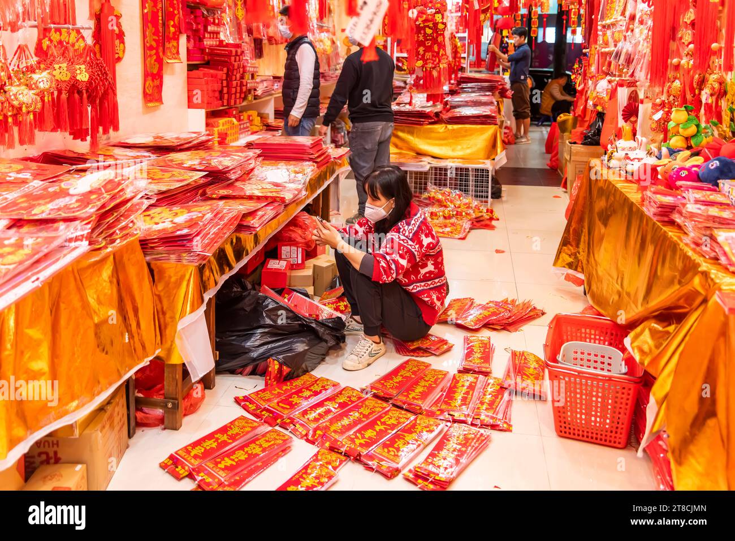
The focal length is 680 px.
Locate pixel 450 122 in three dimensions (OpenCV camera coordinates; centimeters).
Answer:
(82, -146, 668)

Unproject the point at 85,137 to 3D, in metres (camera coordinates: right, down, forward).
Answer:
(-1.24, -0.59, 2.98)

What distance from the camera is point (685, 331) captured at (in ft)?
6.49

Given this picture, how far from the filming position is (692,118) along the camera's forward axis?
134 inches

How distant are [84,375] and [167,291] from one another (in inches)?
20.7

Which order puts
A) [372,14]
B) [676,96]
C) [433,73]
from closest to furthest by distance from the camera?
[372,14], [676,96], [433,73]

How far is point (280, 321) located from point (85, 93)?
4.24ft

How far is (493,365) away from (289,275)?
138cm

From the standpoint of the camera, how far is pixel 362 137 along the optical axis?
5609 mm

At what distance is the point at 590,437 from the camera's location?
2.47 m

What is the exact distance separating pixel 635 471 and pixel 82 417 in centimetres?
180

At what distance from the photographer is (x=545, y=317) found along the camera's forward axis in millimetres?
3777

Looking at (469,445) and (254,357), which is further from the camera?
(254,357)

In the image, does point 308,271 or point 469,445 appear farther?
point 308,271

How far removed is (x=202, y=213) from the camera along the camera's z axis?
264 cm

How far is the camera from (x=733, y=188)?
8.07 ft

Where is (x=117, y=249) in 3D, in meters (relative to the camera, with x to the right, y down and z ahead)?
(-0.78, -0.06, 2.12)

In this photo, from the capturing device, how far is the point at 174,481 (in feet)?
7.14

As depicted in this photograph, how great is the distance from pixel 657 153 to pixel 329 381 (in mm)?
2105

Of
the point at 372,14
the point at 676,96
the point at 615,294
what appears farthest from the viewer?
the point at 676,96

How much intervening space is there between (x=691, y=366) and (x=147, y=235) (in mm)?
1791

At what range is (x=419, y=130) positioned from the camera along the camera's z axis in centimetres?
671
